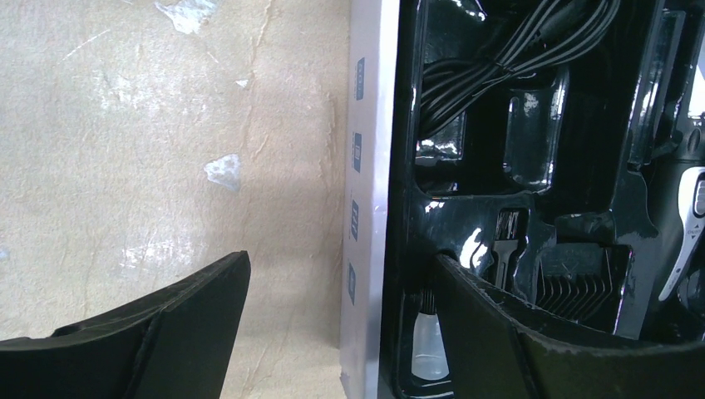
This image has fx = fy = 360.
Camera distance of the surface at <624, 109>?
That's 15.9 cm.
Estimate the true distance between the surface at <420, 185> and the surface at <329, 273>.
Roughly 7.6 cm in a straight line.
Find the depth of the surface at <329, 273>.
Its depth is about 19.4 cm.
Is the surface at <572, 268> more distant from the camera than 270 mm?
nope
